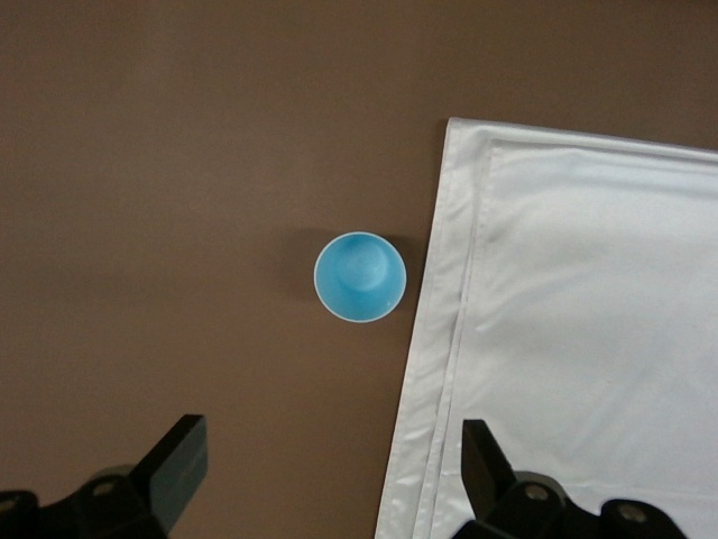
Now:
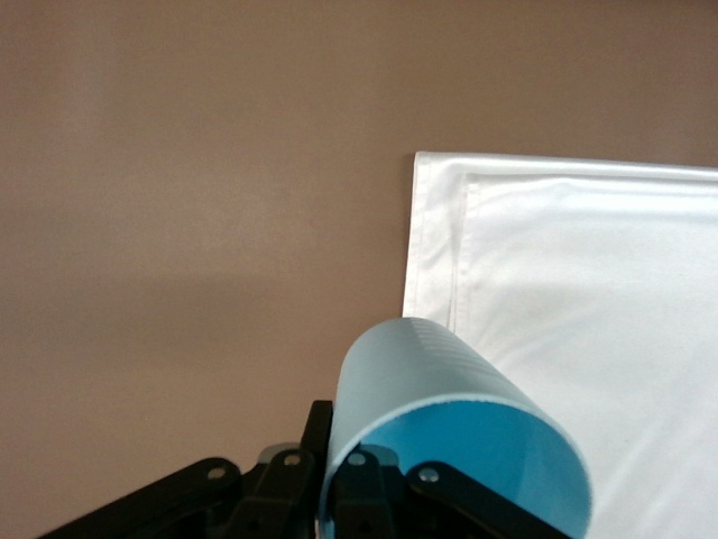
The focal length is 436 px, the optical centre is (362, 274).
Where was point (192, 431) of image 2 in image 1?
[235, 350]
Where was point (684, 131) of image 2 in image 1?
[683, 115]
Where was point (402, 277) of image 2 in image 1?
[428, 227]
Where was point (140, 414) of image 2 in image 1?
[191, 333]
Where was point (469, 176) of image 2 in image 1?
[494, 142]
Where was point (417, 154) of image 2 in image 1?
[450, 119]
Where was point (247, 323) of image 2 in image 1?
[290, 259]
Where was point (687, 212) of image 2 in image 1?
[679, 187]
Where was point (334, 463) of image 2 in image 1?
moved
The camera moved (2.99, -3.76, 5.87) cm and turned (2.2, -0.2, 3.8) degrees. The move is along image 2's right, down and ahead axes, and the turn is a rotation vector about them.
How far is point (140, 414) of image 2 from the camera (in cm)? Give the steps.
Same point in image 1: (191, 333)
Lens distortion: small
Corrected for the turn = (191, 333) rotated by (-2.2, 0.2, -3.8) degrees = (197, 361)
Disparity in x = 197 - 140 = 57 px
Pixels from centre = 197 - 362 = -165 px
Depth = (focal length * move right - pixels from centre * move ahead) / disparity = (436 * 2.99 - (-165) * 5.87) / 57 = (1303.64 - (-968.55)) / 57 = 2272.19 / 57 = 39.9 cm
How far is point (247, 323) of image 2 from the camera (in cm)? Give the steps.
Same point in image 1: (290, 259)
Lens distortion: small
Corrected for the turn = (290, 259) rotated by (-2.2, 0.2, -3.8) degrees = (291, 280)
Disparity in x = 291 - 247 = 44 px
Pixels from centre = 291 - 362 = -71 px
Depth = (focal length * move right - pixels from centre * move ahead) / disparity = (436 * 2.99 - (-71) * 5.87) / 44 = (1303.64 - (-416.77)) / 44 = 1720.41 / 44 = 39.1 cm
